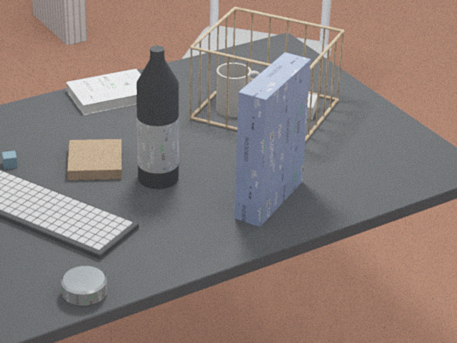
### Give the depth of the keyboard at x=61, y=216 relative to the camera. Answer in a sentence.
I'd say 239 cm.

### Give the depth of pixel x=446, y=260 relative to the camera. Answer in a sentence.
I'd say 366 cm.

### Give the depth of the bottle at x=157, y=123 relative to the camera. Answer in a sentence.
I'd say 243 cm.

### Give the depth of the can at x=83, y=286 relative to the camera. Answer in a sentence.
I'd say 217 cm.

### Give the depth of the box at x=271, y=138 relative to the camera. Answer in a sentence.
I'd say 233 cm.

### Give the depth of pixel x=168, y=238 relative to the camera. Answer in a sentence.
I'd say 236 cm.

